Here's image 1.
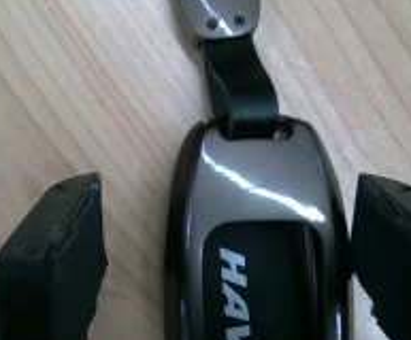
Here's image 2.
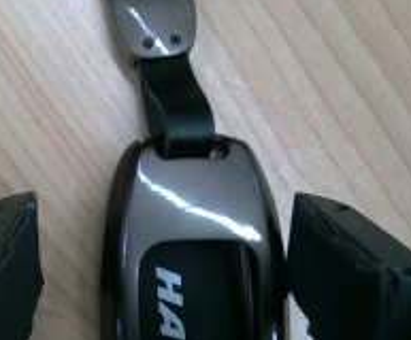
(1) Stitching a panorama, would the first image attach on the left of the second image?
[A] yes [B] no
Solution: A
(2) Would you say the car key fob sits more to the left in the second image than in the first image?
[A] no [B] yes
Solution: B
